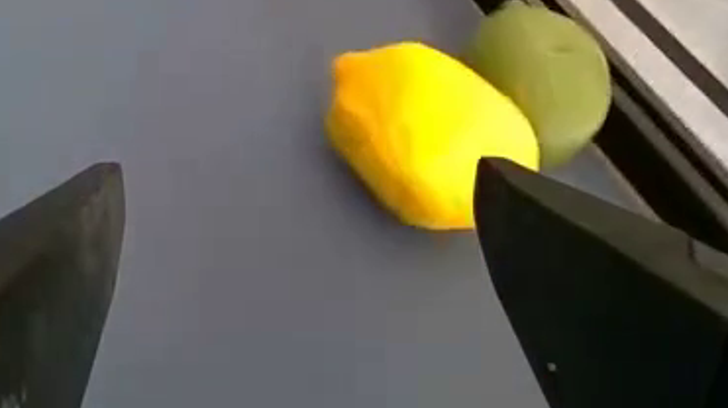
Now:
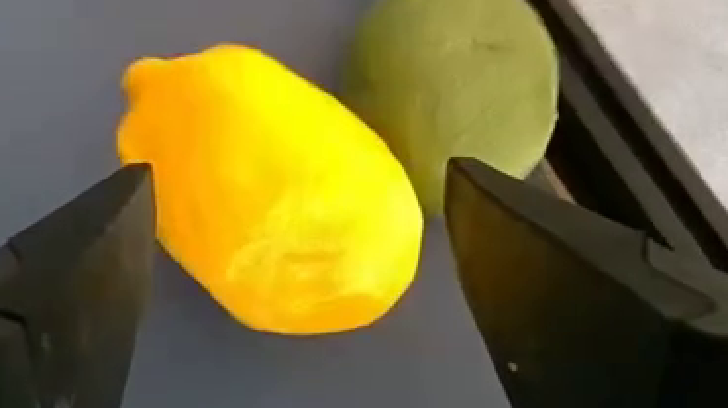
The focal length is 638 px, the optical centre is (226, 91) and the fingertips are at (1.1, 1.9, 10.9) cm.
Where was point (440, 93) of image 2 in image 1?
[537, 77]
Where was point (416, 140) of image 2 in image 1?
[526, 104]
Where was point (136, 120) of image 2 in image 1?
[349, 87]
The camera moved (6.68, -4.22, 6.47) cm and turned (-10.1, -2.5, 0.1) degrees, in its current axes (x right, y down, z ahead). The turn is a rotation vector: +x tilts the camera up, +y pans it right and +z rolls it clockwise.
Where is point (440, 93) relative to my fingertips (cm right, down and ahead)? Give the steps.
Same point in image 1: (537, 77)
Lens distortion: small
With the camera's turn undone = (537, 77) rotated by (10.1, 2.5, -0.1) degrees = (579, -39)
Disparity in x = 579 - 440 = 139 px
Pixels from centre = 579 - 226 = 353 px
Depth = (focal length * move right - pixels from centre * move ahead) / disparity = (638 * 6.68 - 353 * 6.47) / 139 = (4261.84 - 2283.91) / 139 = 1977.93 / 139 = 14.2 cm
Right of the camera = (x - centre x) * depth / focal length = (440 - 226) * 14.2 / 638 = 4.8 cm
Down from the camera = (y - centre y) * depth / focal length = (93 - 91) * 14.2 / 638 = 0.0 cm
From the fingertips = (right, down, depth) - fingertips = (4.8, 0.0, 14.2) - (1.1, 1.9, 10.9) = (3.7, -1.9, 3.3) cm
Between the fingers? no
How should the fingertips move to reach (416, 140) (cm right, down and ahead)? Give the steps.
Same point in image 1: (526, 104)
Lens distortion: small
With the camera's turn undone = (526, 104) rotated by (10.1, 2.5, -0.1) degrees = (565, -11)
Disparity in y = -11 - 140 = -151 px
Pixels from centre = -11 - 91 = -102 px
Depth = (focal length * move down - pixels from centre * move ahead) / disparity = (638 * (-4.22) - (-102) * 6.47) / (-151) = (-2692.36 - (-659.94)) / (-151) = -2032.42 / (-151) = 13.5 cm
Right of the camera = (x - centre x) * depth / focal length = (416 - 226) * 13.5 / 638 = 4.0 cm
Down from the camera = (y - centre y) * depth / focal length = (140 - 91) * 13.5 / 638 = 1.0 cm
From the fingertips = (right, down, depth) - fingertips = (4.0, 1.0, 13.5) - (1.1, 1.9, 10.9) = (2.9, -0.9, 2.6) cm
Between the fingers? no
